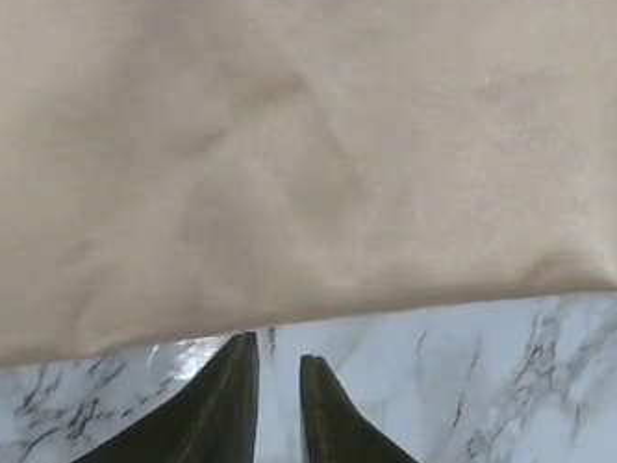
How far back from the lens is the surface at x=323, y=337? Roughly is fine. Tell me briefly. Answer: 21 cm, roughly.
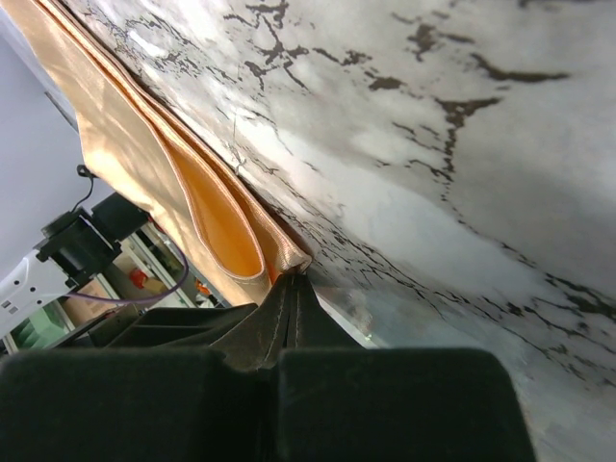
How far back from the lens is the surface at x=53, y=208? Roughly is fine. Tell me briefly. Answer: 78 cm, roughly.
